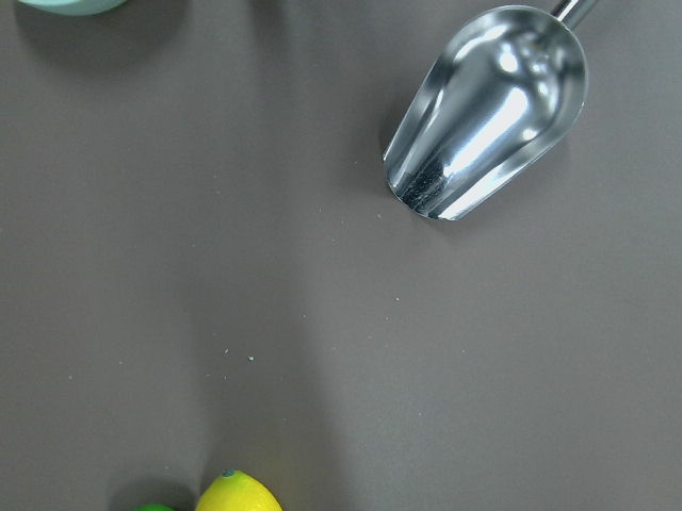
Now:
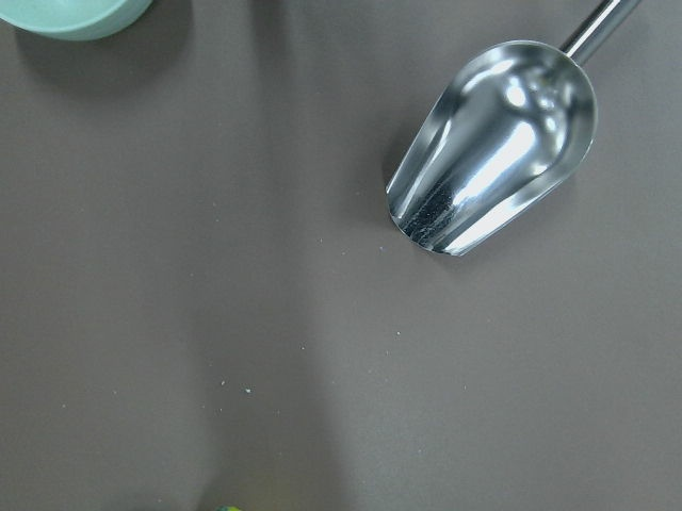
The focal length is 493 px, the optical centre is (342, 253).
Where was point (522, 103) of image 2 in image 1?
[514, 69]
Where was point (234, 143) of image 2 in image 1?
[232, 115]
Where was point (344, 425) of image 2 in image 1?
[345, 390]
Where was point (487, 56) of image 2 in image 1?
[479, 23]
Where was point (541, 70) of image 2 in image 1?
[533, 36]
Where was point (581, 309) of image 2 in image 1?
[575, 272]
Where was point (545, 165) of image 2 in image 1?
[537, 130]
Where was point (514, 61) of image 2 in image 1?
[506, 27]
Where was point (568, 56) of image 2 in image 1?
[559, 21]
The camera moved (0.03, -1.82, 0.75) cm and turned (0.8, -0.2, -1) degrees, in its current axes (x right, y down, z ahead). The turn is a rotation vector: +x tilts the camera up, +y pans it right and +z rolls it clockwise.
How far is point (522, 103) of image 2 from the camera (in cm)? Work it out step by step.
Match in image 1: (514, 69)
Lens distortion: small
With the camera's turn undone = (514, 69) rotated by (-0.8, 0.2, 1) degrees = (518, 80)
Shift in y = 80 - 103 = -23 px
Pixels from centre = 80 - 253 = -173 px
Depth = (focal length × move down - pixels from centre × move ahead) / shift = (493 × (-1.82) - (-173) × 0.75) / (-23) = (-897.26 - (-129.75)) / (-23) = -767.51 / (-23) = 33.4 cm
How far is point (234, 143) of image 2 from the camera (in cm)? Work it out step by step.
Match in image 1: (232, 115)
Lens distortion: small
With the camera's turn undone = (232, 115) rotated by (-0.8, 0.2, 1) degrees = (237, 121)
Shift in y = 121 - 143 = -22 px
Pixels from centre = 121 - 253 = -132 px
Depth = (focal length × move down - pixels from centre × move ahead) / shift = (493 × (-1.82) - (-132) × 0.75) / (-22) = (-897.26 - (-99)) / (-22) = -798.26 / (-22) = 36.3 cm
